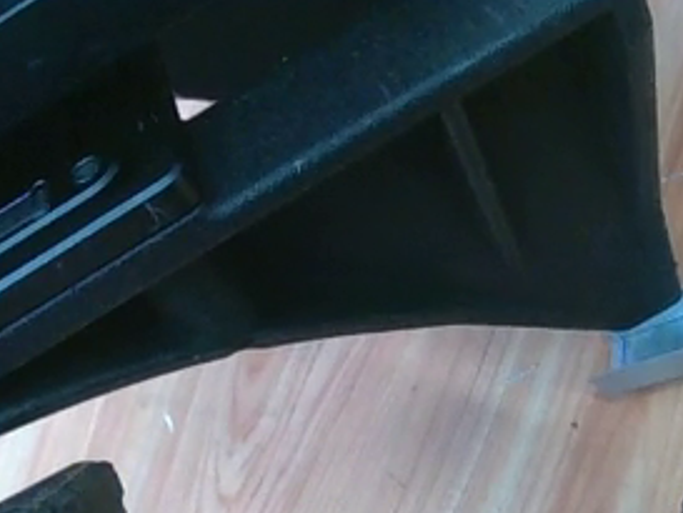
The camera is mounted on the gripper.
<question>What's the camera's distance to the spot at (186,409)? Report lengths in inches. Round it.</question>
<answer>about 11 inches</answer>
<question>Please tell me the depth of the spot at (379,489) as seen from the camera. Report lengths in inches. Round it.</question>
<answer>about 9 inches</answer>
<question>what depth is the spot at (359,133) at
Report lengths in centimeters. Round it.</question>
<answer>about 11 centimeters</answer>
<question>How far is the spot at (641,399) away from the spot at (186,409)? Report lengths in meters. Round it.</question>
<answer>about 0.15 meters</answer>
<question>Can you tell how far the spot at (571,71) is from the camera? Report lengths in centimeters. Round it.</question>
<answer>about 12 centimeters</answer>
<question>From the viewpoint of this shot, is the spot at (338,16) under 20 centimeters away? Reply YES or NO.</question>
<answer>YES</answer>
